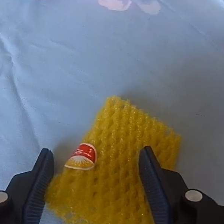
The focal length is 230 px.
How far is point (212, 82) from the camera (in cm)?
18.6
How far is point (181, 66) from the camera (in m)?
0.192
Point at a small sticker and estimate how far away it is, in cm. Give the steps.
Location: (81, 157)
Opposite edges: (74, 152), (92, 167)
Span in pixels = sqrt((92 - 74)^2 + (167 - 152)^2) = 23 px
Actual span ≈ 1.2 cm
Depth = focal length * actual span / span in pixels = 230 * 1.2 / 23 = 12.0 cm
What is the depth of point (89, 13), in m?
0.223
